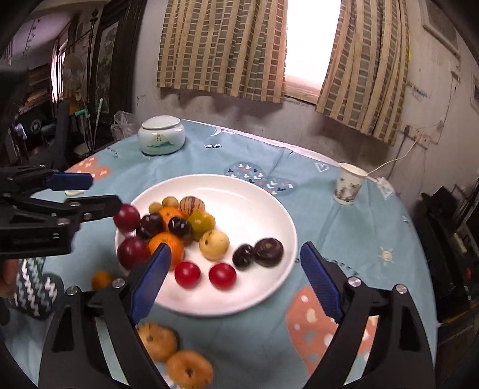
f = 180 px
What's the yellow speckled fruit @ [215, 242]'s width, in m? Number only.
0.035
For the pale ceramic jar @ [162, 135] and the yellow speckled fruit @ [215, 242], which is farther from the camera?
pale ceramic jar
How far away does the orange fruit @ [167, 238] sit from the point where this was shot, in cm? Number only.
20.4
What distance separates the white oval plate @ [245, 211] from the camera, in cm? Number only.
31.0
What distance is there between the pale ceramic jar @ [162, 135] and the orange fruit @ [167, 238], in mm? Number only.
309
